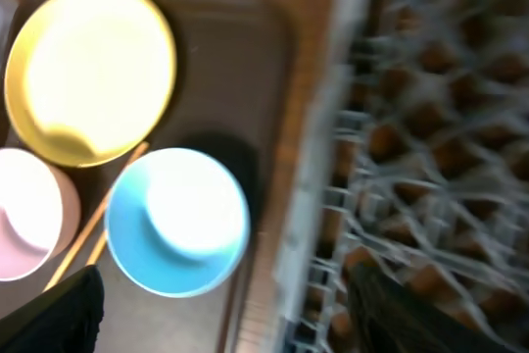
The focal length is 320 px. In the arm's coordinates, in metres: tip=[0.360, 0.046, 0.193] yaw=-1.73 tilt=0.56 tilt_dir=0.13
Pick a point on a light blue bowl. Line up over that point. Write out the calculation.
Light blue bowl: pixel (177, 274)
Where the gripper would land: (259, 236)
Gap right in the picture ≈ -0.071 m
Gap up in the picture ≈ -0.034 m
Picture right, in the arm's axes = (cos(yaw), sin(yaw)) = (cos(-1.73), sin(-1.73)) = (-0.159, -0.987)
Picture up, in the arm's axes = (-sin(yaw), cos(yaw)) = (0.987, -0.159)
Move = gap right × picture right + gap up × picture up = -0.071 × (-0.159, -0.987) + (-0.034) × (0.987, -0.159) = (-0.022, 0.075) m
New position = tip + move = (0.360, 0.046) + (-0.022, 0.075) = (0.338, 0.121) m
Length of the move = √((-0.022)² + 0.075²) = 0.078 m
Lined up already (within 0.02 m)? 0.078 ≥ 0.02, so no
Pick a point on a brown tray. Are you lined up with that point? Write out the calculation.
Brown tray: pixel (234, 43)
Where the gripper would land: (259, 236)
Gap right in the picture ≈ -0.022 m
Gap up in the picture ≈ 0.181 m
Picture right, in the arm's axes = (cos(yaw), sin(yaw)) = (cos(-1.73), sin(-1.73)) = (-0.159, -0.987)
Picture up, in the arm's axes = (-sin(yaw), cos(yaw)) = (0.987, -0.159)
Move = gap right × picture right + gap up × picture up = -0.022 × (-0.159, -0.987) + 0.181 × (0.987, -0.159) = (0.182, -0.007) m
New position = tip + move = (0.360, 0.046) + (0.182, -0.007) = (0.542, 0.039) m
Length of the move = √(0.182² + (-0.007)²) = 0.182 m
Lined up (within 0.02 m)? 0.182 ≥ 0.02, so no
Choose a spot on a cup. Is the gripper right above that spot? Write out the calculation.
Cup: pixel (17, 204)
Where the gripper would land: (259, 236)
Gap right in the picture ≈ -0.248 m
Gap up in the picture ≈ 0.027 m
Picture right, in the arm's axes = (cos(yaw), sin(yaw)) = (cos(-1.73), sin(-1.73)) = (-0.159, -0.987)
Picture up, in the arm's axes = (-sin(yaw), cos(yaw)) = (0.987, -0.159)
Move = gap right × picture right + gap up × picture up = -0.248 × (-0.159, -0.987) + 0.027 × (0.987, -0.159) = (0.066, 0.240) m
New position = tip + move = (0.360, 0.046) + (0.066, 0.240) = (0.426, 0.286) m
Length of the move = √(0.066² + 0.240²) = 0.249 m
Lined up (within 0.02 m)? 0.249 ≥ 0.02, so no
